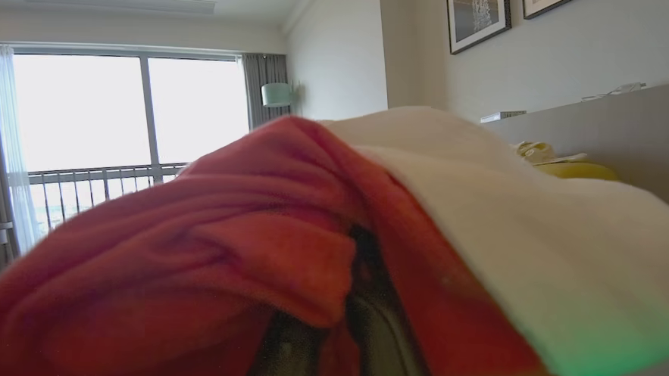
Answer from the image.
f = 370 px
Pixel (48,75) has a depth from the camera of 10.7ft.
Seen from the camera, pixel (317,6) lies at a depth of 10.4ft.
In this image, the depth of pixel (578,160) is roughly 3.8ft.
Along the camera's viewing axis, pixel (17,231) is 9.6ft out.
Along the camera's viewing axis, pixel (57,68) is 10.7ft out.
The distance between the lens and pixel (81,200) is 10.9ft.
The z-distance from the camera to pixel (154,150) is 11.8ft.
